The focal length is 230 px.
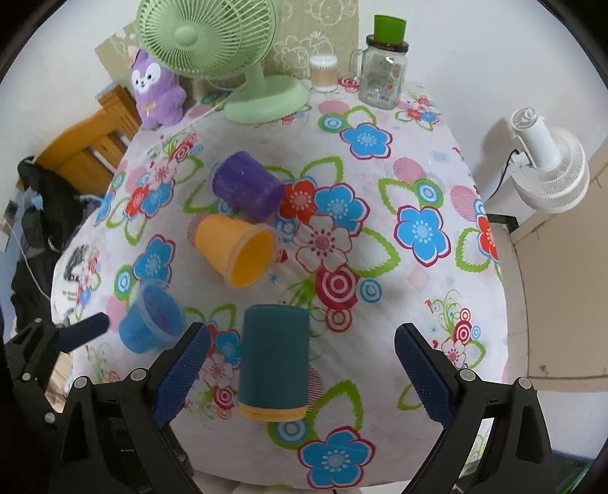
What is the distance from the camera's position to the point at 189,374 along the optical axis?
86mm

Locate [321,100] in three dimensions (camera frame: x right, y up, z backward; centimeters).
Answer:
(3.7, 31.1, -37.7)

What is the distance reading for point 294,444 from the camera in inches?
7.98

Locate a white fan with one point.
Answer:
(548, 171)

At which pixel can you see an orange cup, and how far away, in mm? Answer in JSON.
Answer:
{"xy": [236, 248], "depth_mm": 208}

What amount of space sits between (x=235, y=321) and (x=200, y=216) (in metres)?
0.160

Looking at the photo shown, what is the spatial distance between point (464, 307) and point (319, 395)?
20.1 centimetres

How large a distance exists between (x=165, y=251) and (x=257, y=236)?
16.0cm

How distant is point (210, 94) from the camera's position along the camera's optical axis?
43.4 cm

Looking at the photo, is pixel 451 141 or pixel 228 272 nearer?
pixel 228 272

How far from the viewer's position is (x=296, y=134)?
13.63 inches

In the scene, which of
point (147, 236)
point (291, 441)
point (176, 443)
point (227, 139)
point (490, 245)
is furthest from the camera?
point (227, 139)

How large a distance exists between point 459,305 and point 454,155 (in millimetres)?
256

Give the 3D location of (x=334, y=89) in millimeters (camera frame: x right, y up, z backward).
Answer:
(68, 354, -390)

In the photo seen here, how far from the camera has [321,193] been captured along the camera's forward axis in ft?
0.990

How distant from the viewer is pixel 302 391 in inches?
7.47

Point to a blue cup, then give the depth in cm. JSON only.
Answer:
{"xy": [150, 320], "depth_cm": 19.5}

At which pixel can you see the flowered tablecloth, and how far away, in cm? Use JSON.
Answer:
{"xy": [418, 182], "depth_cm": 29.5}

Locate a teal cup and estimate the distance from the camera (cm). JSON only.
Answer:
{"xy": [273, 360], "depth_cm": 19.0}

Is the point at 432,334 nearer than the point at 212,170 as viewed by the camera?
Yes

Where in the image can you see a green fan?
(236, 60)

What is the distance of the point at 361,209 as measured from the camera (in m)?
0.289

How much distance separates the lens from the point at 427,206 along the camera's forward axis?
0.282 m
